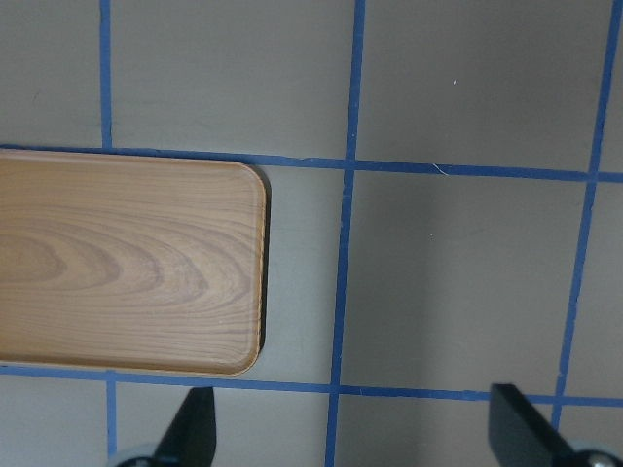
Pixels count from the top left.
1. Find the left/right offset of the tray at [132, 255] relative to the tips of the gripper. In inches, please. Roughly is fine.
8 inches left
2. Estimate the camera's range to the tray at [132, 255]. In inches, please. Roughly is fine.
approximately 19 inches
